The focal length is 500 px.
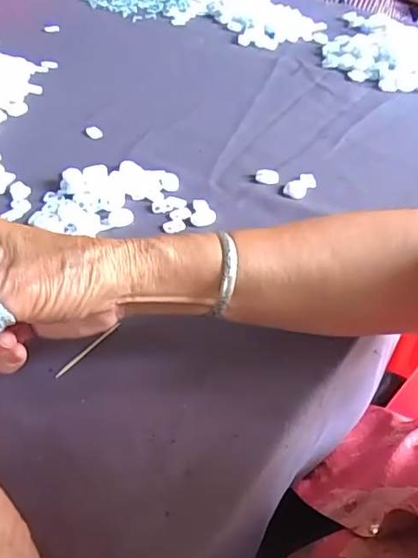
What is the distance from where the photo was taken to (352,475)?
1.210 feet

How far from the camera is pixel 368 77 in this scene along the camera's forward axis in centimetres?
68.2

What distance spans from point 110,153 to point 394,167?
0.295m

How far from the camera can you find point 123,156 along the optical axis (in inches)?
20.44

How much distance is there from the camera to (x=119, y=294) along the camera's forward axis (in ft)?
0.929

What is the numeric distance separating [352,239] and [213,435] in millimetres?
148

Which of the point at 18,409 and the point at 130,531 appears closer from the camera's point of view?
the point at 130,531

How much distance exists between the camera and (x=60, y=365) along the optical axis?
33.1cm

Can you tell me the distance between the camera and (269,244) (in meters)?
0.315

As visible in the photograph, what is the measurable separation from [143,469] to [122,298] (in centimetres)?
10.3

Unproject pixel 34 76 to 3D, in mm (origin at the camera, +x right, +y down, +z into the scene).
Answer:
(-214, -239, 641)

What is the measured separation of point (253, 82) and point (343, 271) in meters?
0.417

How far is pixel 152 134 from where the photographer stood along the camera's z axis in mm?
557

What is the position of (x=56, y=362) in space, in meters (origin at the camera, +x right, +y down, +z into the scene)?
(-0.104, 0.058, 0.331)

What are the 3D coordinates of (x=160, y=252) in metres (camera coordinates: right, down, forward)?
(-0.029, -0.013, 0.292)

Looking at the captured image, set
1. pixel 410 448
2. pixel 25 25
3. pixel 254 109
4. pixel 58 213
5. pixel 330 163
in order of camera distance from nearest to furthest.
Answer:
pixel 410 448 → pixel 58 213 → pixel 330 163 → pixel 254 109 → pixel 25 25

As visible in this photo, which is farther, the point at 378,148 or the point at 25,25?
the point at 25,25

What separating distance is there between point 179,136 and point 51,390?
0.336 meters

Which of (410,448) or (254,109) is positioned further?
(254,109)

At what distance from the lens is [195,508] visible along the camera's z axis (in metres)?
0.271

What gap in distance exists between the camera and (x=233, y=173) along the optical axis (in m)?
0.512

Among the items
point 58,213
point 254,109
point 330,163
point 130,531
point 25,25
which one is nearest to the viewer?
point 130,531

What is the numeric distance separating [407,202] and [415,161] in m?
0.079
